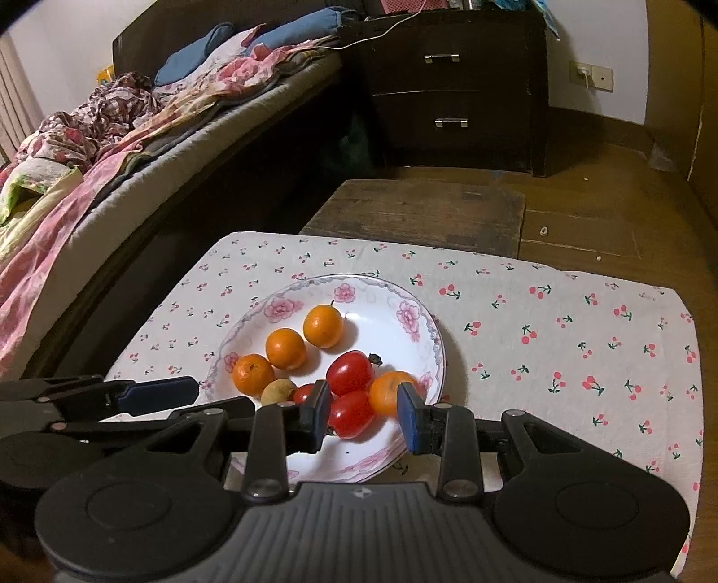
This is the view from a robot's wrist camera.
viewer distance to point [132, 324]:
15.3 in
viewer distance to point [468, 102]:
29.6 in
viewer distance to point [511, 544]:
1.6 in
